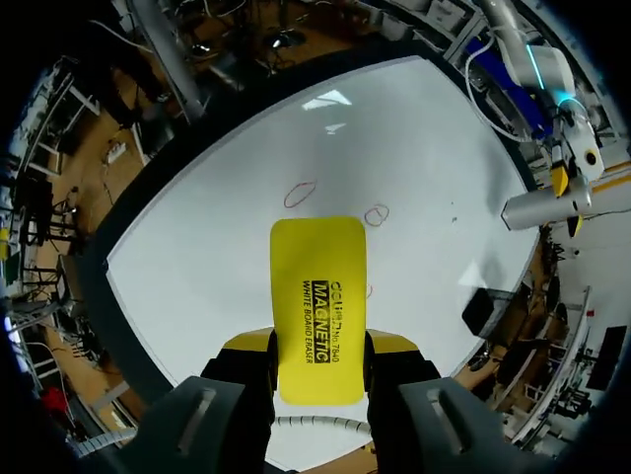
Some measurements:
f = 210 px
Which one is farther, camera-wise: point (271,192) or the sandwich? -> can't see any sandwich
